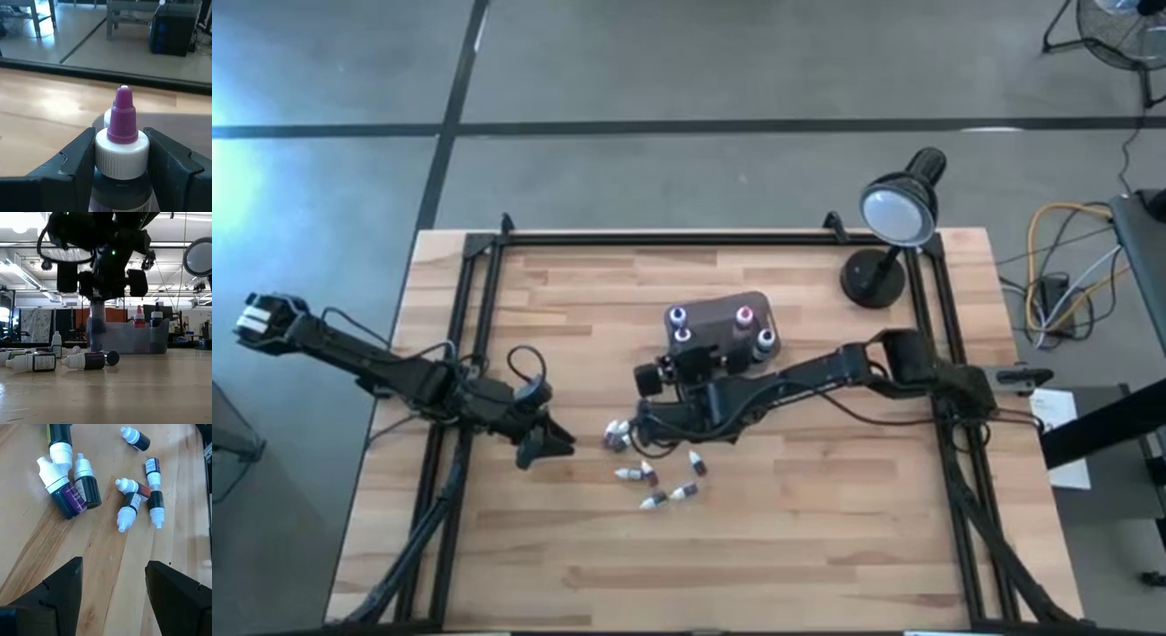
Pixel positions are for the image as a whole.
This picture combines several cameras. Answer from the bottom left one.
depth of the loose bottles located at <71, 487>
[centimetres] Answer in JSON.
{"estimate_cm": 11.9}
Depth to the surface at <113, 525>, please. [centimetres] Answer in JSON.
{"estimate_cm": 16.0}
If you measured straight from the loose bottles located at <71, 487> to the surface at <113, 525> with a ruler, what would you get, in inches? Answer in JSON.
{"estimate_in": 2.1}
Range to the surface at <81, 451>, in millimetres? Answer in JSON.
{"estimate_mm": 148}
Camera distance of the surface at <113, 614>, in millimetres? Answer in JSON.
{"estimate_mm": 137}
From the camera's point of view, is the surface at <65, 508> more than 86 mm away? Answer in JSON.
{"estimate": true}
